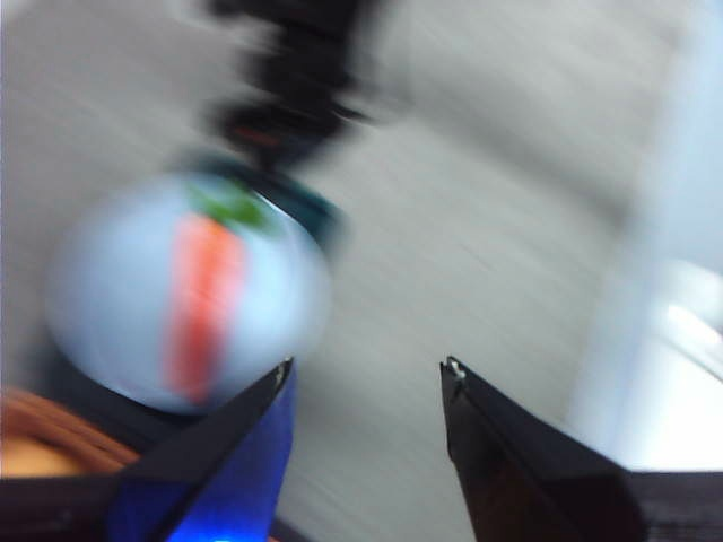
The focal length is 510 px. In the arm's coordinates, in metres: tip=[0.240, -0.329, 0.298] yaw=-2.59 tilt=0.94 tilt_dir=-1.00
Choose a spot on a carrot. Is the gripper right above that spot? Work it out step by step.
Carrot: at (209, 256)
Going straight down, the gripper lands at: (386, 535)
Gap right in the picture ≈ -0.155 m
Gap up in the picture ≈ 0.225 m
Picture right, in the arm's axes = (cos(yaw), sin(yaw)) = (cos(-2.59), sin(-2.59)) = (-0.852, -0.524)
Picture up, in the arm's axes = (-sin(yaw), cos(yaw)) = (0.524, -0.852)
Move = gap right × picture right + gap up × picture up = -0.155 × (-0.852, -0.524) + 0.225 × (0.524, -0.852) = (0.250, -0.110) m
Target = tip + move = (0.240, -0.329) + (0.250, -0.110) = (0.490, -0.439) m
Length of the move = √(0.250² + (-0.110)²) = 0.273 m
Lined up (within 0.02 m)? 0.273 ≥ 0.02, so no
